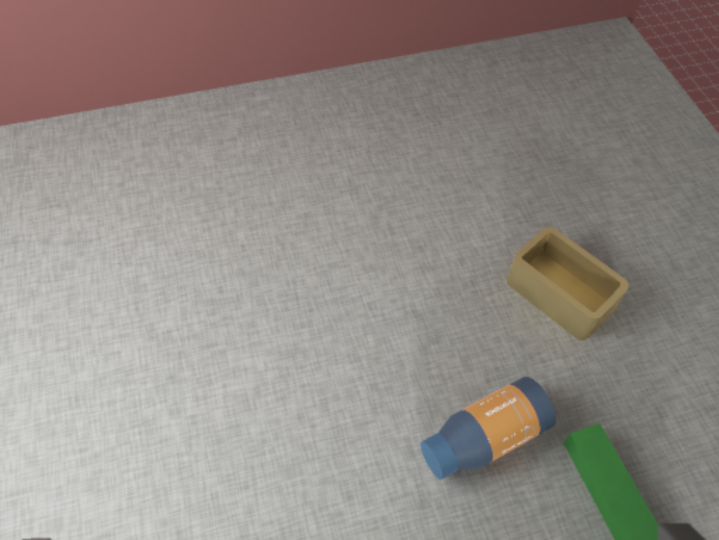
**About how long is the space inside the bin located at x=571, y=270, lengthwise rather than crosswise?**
0.075 meters

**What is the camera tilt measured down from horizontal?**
56 degrees

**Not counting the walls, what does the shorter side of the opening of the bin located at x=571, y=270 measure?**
0.041 meters

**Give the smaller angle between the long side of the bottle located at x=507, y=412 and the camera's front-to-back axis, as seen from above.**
59 degrees

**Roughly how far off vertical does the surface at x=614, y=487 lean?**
90 degrees

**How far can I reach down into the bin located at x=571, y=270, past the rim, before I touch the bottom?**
0.030 meters

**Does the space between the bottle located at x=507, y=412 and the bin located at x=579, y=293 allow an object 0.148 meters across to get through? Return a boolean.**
false

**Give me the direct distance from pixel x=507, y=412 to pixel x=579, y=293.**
0.156 meters

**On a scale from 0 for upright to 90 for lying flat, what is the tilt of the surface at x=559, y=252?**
0 degrees

